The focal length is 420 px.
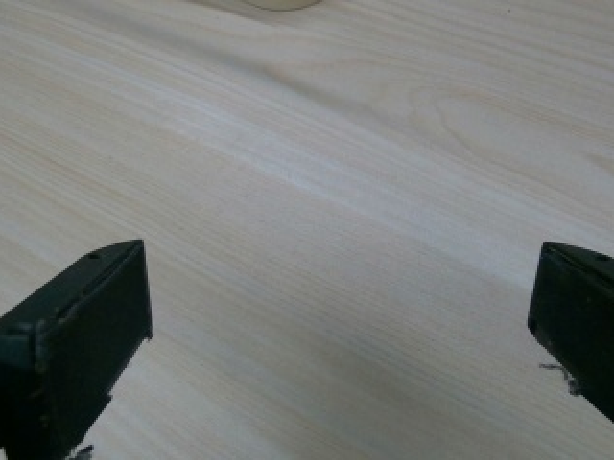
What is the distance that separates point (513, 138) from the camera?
0.19m

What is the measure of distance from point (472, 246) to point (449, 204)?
2.0cm

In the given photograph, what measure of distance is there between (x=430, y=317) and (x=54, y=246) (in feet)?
0.54

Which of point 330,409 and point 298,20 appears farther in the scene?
point 298,20

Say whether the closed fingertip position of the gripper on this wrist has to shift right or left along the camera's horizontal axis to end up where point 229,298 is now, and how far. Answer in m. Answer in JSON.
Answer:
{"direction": "left", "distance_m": 0.039}

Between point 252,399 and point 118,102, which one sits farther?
point 118,102

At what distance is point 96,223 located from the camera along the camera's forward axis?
18.8 cm

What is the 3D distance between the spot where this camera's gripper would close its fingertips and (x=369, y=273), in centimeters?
6.1

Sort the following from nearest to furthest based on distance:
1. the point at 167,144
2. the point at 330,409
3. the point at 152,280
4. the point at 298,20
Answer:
the point at 330,409, the point at 152,280, the point at 167,144, the point at 298,20

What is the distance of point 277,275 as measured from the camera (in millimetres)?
172

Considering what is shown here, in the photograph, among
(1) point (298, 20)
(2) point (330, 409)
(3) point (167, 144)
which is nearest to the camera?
(2) point (330, 409)

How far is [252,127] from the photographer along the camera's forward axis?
0.657ft

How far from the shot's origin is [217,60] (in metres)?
0.22

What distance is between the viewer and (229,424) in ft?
0.50

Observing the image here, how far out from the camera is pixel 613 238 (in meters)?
0.17

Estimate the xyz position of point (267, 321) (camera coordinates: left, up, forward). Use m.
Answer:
(0.016, -0.036, 0.166)

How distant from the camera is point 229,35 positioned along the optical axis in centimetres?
22.4

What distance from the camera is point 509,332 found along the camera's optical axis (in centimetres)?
15.7

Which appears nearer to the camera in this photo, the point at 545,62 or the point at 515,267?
the point at 515,267

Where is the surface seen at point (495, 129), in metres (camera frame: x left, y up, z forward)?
(-0.086, 0.046, 0.189)

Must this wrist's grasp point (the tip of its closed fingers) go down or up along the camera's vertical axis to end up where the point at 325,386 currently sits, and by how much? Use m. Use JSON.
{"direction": "down", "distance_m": 0.052}

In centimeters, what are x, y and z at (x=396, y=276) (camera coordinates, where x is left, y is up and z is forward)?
(-3.6, -1.9, 16.8)

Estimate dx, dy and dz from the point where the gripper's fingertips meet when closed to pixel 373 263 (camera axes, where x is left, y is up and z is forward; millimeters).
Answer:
(-19, -7, 58)

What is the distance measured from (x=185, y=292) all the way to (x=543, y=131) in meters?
0.17

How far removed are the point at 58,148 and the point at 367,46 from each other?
0.16 m

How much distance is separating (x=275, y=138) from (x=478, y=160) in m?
0.09

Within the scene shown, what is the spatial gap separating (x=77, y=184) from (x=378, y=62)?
6.24 inches
